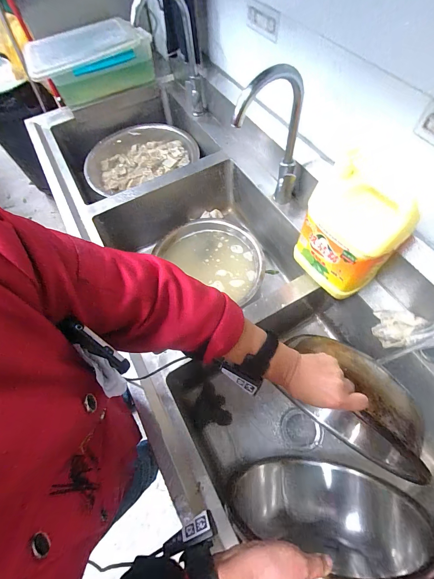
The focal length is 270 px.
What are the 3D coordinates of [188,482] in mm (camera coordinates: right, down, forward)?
(-55, 372, 526)

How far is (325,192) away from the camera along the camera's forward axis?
567 millimetres

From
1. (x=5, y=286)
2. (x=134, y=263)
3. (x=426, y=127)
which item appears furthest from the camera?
(x=426, y=127)

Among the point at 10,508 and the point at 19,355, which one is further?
the point at 19,355

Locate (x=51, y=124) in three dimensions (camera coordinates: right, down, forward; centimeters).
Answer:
(-69.2, -69.2, 114.6)

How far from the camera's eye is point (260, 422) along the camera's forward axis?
79.4 cm

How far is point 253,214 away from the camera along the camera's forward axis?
104.5 cm

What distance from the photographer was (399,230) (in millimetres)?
469

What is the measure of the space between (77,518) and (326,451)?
0.706 meters

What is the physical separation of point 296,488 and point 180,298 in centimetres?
58.4

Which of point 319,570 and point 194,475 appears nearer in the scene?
point 319,570

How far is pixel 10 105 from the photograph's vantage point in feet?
4.619

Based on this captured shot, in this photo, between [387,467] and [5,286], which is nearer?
[5,286]

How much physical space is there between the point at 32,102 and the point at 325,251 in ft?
5.510

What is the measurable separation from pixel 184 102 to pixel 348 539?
1425 mm

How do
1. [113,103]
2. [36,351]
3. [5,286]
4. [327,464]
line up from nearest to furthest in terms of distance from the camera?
[5,286], [36,351], [327,464], [113,103]

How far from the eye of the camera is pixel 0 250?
0.195 meters

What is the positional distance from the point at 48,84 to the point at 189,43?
2.409 ft

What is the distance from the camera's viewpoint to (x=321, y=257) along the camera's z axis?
63.3cm

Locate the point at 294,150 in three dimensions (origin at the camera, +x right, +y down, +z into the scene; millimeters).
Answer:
(212, -380, 748)

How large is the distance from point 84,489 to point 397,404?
450mm

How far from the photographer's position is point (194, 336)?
0.364 metres

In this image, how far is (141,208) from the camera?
93.5 cm
